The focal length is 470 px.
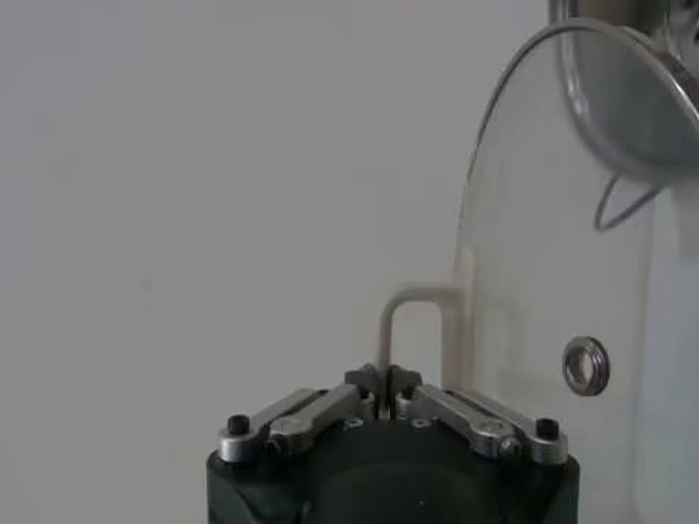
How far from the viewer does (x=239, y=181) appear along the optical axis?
541 millimetres

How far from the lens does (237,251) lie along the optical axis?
0.555 m

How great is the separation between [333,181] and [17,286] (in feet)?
1.315

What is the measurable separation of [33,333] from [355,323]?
0.394 m

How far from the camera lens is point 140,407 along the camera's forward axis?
58.7cm

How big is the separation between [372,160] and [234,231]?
0.181 metres

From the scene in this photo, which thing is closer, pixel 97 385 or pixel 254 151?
pixel 254 151

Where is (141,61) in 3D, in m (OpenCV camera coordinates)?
(-0.229, -0.220, 0.516)

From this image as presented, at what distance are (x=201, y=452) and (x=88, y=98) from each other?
442 millimetres

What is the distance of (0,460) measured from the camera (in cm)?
59.4

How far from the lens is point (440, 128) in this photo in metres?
0.535

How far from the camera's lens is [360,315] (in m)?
0.573

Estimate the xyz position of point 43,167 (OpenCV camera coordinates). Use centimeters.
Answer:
(-35.1, -10.9, 53.6)

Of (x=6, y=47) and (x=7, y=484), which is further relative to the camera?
(x=7, y=484)

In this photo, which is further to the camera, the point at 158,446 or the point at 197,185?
the point at 158,446

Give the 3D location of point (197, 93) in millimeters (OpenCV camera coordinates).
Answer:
(-170, -188, 523)

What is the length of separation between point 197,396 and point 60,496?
232mm

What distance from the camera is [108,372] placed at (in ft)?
1.903

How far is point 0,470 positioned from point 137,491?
173 millimetres

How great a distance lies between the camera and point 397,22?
51.5 centimetres

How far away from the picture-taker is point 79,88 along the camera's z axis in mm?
521
